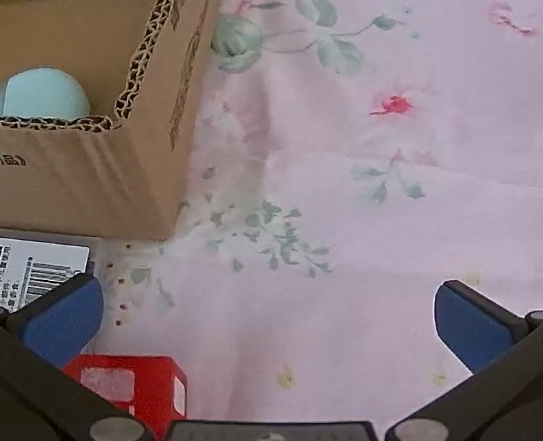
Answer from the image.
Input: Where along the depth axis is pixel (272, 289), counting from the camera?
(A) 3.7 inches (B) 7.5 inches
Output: (B)
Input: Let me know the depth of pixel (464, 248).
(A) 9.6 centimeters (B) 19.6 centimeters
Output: (B)
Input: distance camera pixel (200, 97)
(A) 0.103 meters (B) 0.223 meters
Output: (B)
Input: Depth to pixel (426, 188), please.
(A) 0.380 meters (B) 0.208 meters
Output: (B)
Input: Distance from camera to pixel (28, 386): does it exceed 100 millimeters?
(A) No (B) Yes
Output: (A)
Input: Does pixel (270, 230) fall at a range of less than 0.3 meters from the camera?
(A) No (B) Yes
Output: (B)
